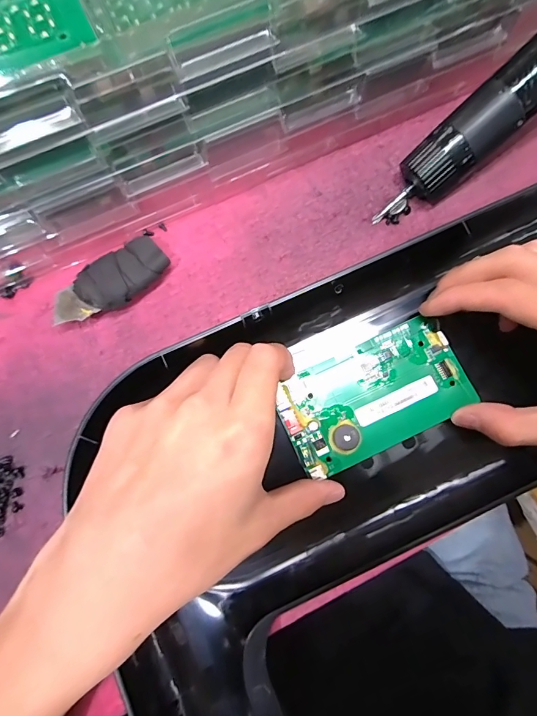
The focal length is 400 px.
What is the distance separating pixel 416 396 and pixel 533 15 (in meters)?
0.241

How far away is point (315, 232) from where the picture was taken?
26.0 cm

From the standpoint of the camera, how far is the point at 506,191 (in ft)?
0.859

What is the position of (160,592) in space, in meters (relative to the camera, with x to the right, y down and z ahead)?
(-0.040, 0.087, 0.150)

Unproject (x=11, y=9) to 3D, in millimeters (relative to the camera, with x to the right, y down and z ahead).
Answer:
(-122, -165, 191)

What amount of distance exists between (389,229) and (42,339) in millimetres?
229

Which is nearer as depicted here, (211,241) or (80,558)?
(80,558)

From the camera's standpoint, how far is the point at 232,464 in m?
0.165

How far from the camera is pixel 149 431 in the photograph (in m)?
0.176

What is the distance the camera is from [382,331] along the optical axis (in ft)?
0.784

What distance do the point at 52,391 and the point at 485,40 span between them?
341mm

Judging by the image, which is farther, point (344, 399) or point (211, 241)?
point (211, 241)

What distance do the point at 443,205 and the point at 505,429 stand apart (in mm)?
147

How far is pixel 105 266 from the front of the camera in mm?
238

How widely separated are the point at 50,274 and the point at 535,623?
1.666 ft

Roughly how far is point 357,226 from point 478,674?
348 mm

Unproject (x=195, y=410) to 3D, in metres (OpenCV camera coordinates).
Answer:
(-0.032, 0.023, 0.175)

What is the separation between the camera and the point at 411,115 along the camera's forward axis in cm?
27.6

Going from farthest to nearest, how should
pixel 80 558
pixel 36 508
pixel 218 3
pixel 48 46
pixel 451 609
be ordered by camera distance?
pixel 451 609, pixel 36 508, pixel 218 3, pixel 48 46, pixel 80 558

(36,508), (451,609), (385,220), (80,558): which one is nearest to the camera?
(80,558)

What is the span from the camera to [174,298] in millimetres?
253

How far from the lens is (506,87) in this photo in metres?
0.223

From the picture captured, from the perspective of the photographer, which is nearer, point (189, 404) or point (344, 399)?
point (189, 404)
